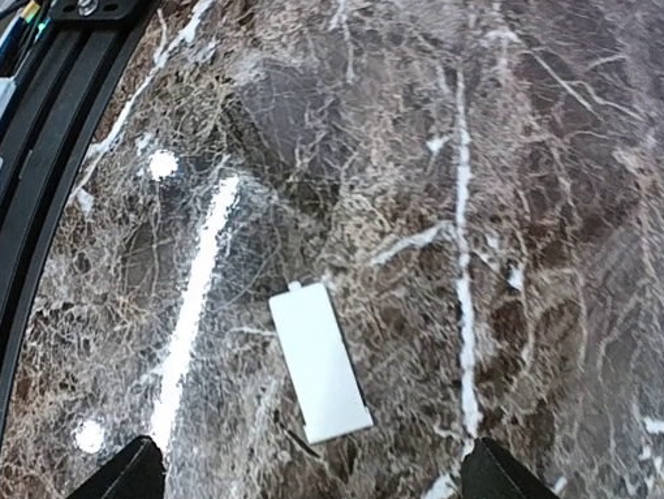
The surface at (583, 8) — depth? 22.4cm, roughly.
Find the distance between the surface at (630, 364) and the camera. About 17.1cm.
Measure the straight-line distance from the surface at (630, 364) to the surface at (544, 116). roughly 12.8cm
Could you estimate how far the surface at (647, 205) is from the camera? 19.0cm from the camera.
